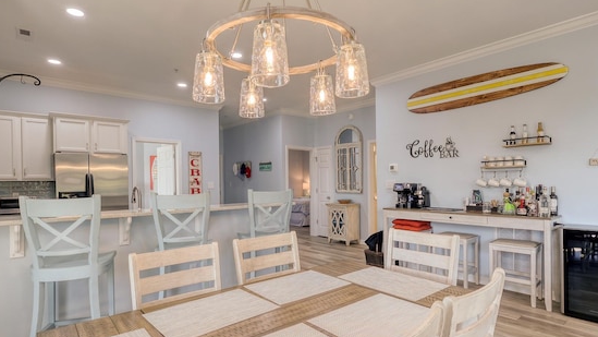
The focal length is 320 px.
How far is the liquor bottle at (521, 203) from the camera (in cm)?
343.4
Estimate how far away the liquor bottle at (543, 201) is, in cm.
331.9
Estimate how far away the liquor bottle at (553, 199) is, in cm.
326.7
